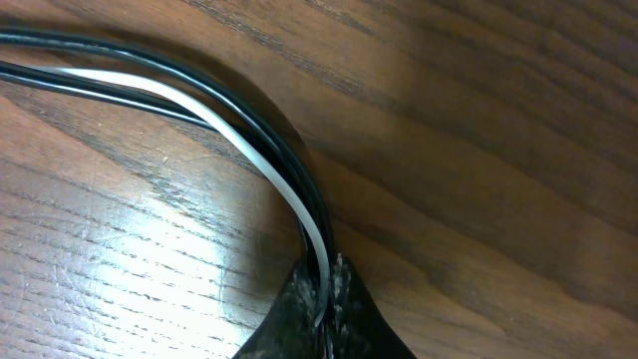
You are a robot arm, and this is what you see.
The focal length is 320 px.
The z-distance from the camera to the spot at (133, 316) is 9.8 cm.
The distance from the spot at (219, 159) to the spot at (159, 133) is 1.8 cm.
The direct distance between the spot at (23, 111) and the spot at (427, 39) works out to 11.3 cm.
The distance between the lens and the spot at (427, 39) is 9.0 cm.
